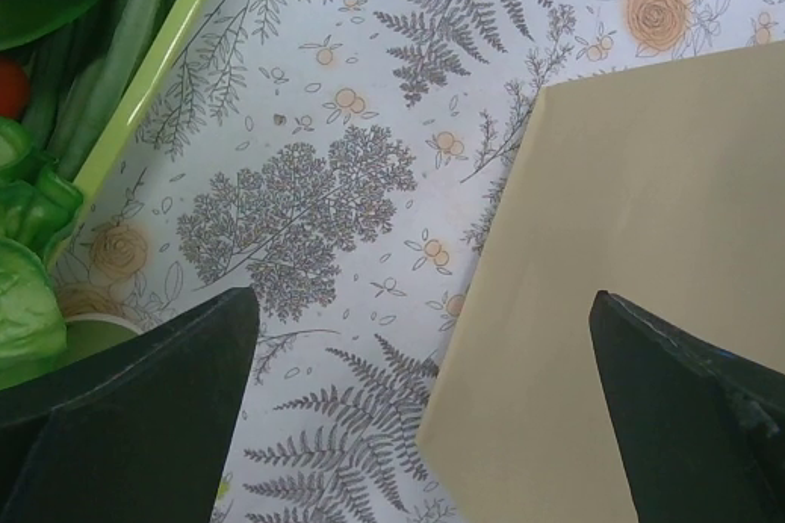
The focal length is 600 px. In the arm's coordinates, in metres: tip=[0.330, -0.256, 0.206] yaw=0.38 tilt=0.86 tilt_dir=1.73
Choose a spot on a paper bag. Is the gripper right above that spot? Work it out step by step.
Paper bag: at (738, 191)
Going straight down, the gripper lands at: (345, 252)
Offset right in the image ≈ 0.112 m
Offset up in the image ≈ 0.031 m
Image right, in the arm's axes = (cos(yaw), sin(yaw)) = (cos(0.38), sin(0.38)) = (0.929, 0.371)
Image up, in the arm's axes = (-sin(yaw), cos(yaw)) = (-0.371, 0.929)
Move = offset right * image right + offset up * image up = 0.112 * (0.929, 0.371) + 0.031 * (-0.371, 0.929) = (0.093, 0.070) m
Target = tip + move = (0.330, -0.256) + (0.093, 0.070) = (0.423, -0.186) m
Length of the move = sqrt(0.093^2 + 0.070^2) = 0.116 m
Lined up (within 0.02 m)? 0.116 >= 0.02, so no
